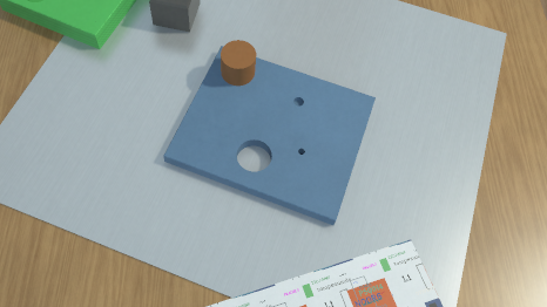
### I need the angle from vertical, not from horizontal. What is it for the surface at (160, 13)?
Around 0°

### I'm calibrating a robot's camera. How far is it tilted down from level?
Around 63°

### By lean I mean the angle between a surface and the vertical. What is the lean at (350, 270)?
Around 90°

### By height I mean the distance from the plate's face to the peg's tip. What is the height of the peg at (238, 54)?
Around 2.1 centimeters

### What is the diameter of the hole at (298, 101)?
Around 0.7 centimeters

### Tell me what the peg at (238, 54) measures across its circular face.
Around 2.4 centimeters

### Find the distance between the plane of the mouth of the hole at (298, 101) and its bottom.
Around 0.4 centimeters

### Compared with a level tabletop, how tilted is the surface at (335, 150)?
Around 0°

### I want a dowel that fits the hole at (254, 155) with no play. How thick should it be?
Around 2.3 centimeters

